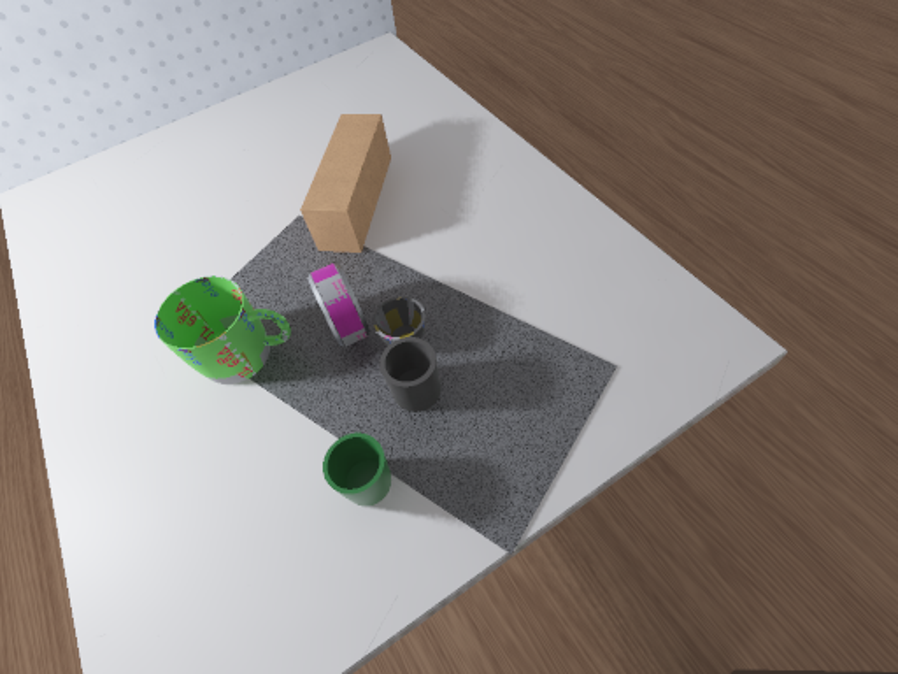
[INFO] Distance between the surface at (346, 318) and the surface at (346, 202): 15.9 centimeters
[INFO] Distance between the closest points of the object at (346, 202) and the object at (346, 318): 6.8 centimeters
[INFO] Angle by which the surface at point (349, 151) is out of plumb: 90°
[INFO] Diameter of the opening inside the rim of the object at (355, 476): 4.5 centimeters
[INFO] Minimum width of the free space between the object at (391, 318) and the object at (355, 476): 10.7 centimeters
